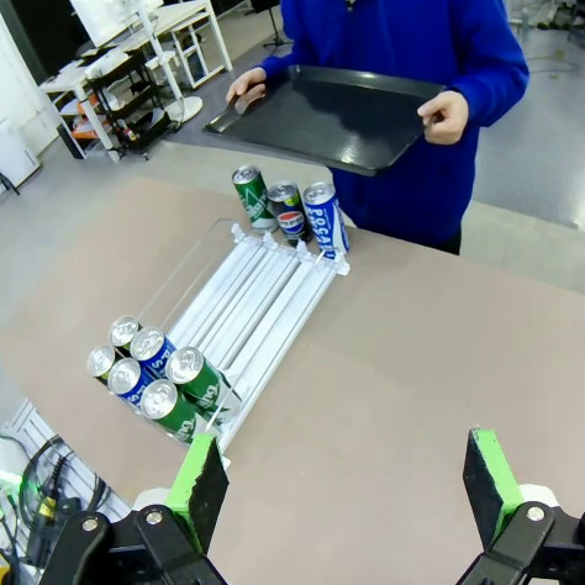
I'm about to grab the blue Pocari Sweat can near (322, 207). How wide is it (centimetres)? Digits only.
5.1

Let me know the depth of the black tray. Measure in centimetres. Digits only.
71.1

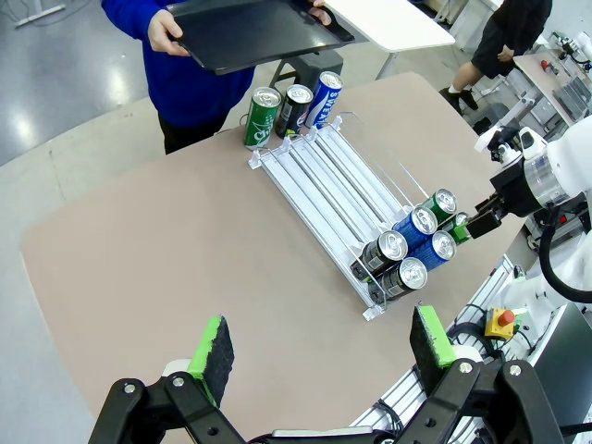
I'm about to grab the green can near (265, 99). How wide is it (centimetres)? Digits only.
4.6

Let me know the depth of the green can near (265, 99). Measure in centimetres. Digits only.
56.2

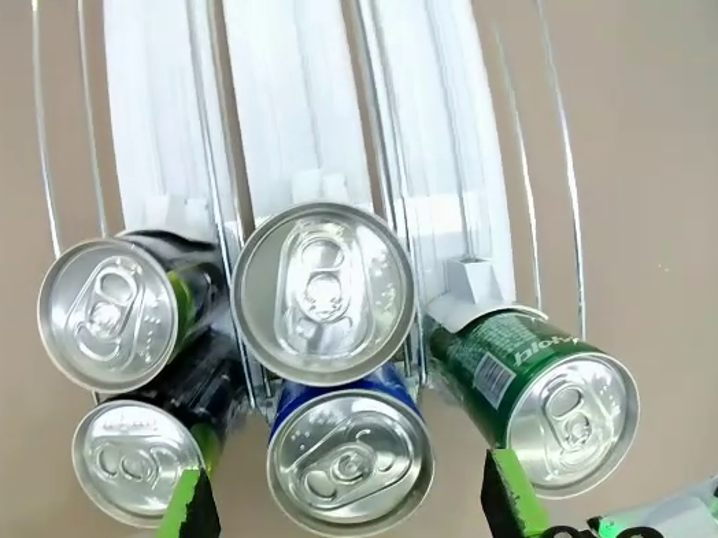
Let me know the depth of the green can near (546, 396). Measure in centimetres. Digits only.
14.0

